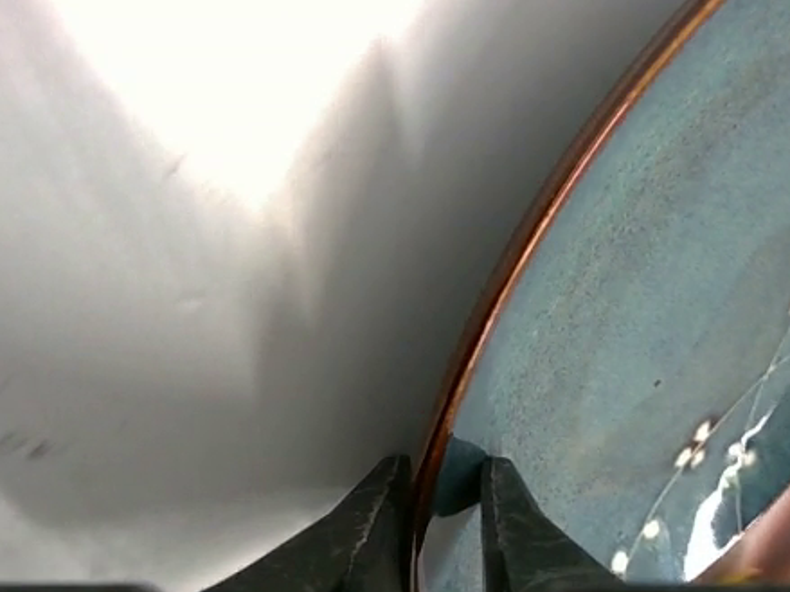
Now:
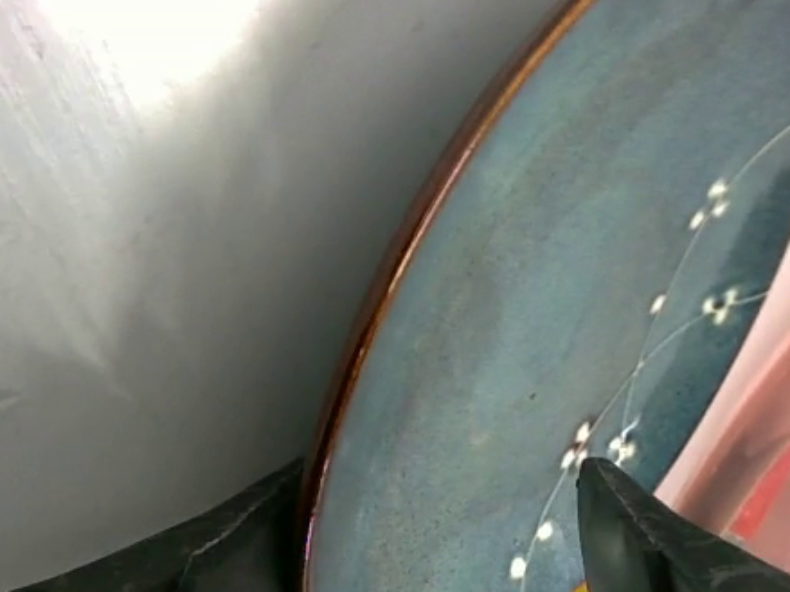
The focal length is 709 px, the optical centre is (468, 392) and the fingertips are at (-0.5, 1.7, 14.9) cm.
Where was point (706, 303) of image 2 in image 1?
out of view
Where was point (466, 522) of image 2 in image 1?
[574, 506]
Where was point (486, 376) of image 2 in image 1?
[613, 354]
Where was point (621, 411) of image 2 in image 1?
[746, 415]
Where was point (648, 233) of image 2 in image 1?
out of view
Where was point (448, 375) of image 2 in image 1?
[576, 345]
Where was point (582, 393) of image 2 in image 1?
[707, 388]
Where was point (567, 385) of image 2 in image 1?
[693, 378]
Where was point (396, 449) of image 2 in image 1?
[516, 413]
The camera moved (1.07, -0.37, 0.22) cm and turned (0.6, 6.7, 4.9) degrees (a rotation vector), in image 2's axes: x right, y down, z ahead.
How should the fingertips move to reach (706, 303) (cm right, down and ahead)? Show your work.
Same point in image 1: out of view, so can't triangulate
Depth by eye: about 24.5 cm
Right of the camera = (x - centre x) * depth / focal length = (706 - 468) * 24.5 / 709 = 8.2 cm
Down from the camera = (y - centre y) * depth / focal length = (303 - 392) * 24.5 / 709 = -3.1 cm
Offset = (right, down, depth) - fingertips = (8.2, -3.1, 24.5) - (-0.5, 1.7, 14.9) = (8.7, -4.8, 9.6) cm
Between the fingers? no
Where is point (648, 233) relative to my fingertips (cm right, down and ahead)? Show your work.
Same point in image 1: out of view, so can't triangulate
Depth by eye: about 19.3 cm
Right of the camera = (x - centre x) * depth / focal length = (648 - 468) * 19.3 / 709 = 4.9 cm
Down from the camera = (y - centre y) * depth / focal length = (233 - 392) * 19.3 / 709 = -4.3 cm
Offset = (right, down, depth) - fingertips = (4.9, -4.3, 19.3) - (-0.5, 1.7, 14.9) = (5.4, -6.0, 4.4) cm
Between the fingers? no
